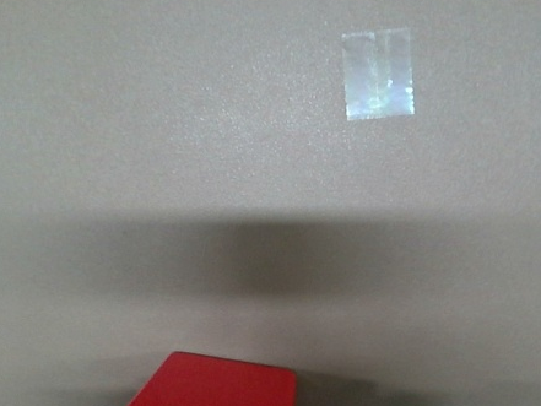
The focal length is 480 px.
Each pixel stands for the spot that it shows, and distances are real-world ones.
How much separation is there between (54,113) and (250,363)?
116 mm

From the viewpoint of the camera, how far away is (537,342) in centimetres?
17.0

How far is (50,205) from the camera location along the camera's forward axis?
0.586 ft

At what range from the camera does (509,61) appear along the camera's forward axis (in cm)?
16.6

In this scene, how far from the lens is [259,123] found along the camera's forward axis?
0.567 ft

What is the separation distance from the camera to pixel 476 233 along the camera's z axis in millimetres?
170

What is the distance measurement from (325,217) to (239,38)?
0.229ft

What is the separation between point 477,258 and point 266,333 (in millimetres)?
83

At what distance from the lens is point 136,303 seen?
0.179 m

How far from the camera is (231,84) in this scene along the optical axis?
17.3 cm

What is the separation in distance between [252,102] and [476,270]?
10.2cm

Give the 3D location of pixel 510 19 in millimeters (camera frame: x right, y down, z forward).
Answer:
(83, -64, 166)

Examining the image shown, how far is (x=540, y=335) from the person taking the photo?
0.558 ft

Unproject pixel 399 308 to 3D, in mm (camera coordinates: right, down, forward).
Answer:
(48, 39, 173)

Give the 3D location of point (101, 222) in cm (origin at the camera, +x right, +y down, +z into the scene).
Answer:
(-6.2, 0.8, 17.8)

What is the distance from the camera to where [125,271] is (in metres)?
0.178

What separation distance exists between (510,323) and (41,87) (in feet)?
0.631

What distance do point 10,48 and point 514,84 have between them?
17.9 cm
